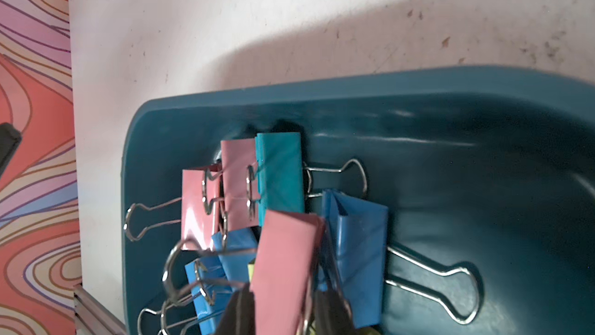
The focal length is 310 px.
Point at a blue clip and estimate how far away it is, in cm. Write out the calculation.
Location: (279, 147)
Edges: (257, 179), (302, 178)
Size in pixels = sqrt((302 - 257)**2 + (179 - 178)**2) = 45 px
True size ~ 2.5 cm
Depth = focal length * true size / size in pixels = 310 * 2.5 / 45 = 17.2 cm
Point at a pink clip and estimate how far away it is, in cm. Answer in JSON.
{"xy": [291, 231], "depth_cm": 12.1}
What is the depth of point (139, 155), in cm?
20.6
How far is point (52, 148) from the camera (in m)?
0.56
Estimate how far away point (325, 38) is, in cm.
17.0
